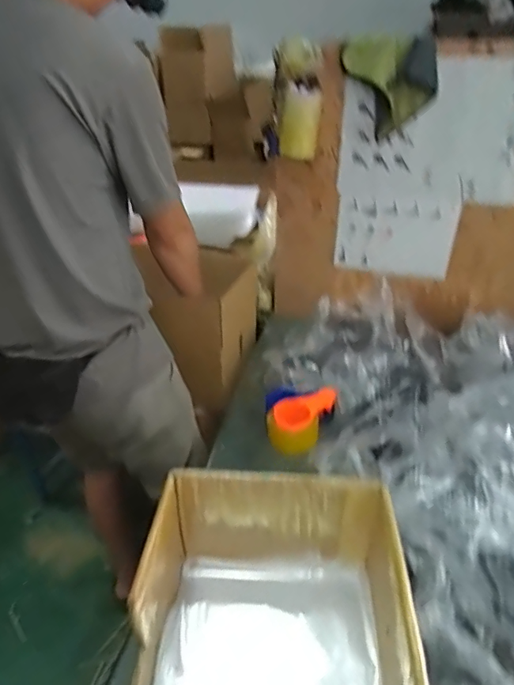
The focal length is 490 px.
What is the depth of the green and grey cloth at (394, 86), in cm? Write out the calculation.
Edges: (378, 35), (378, 141)
True span ~ 22.8 cm
Span in the image = 141 - 35 = 106 px
Depth = focal length * true span / span in the image = 490 * 22.8 / 106 = 105.4 cm
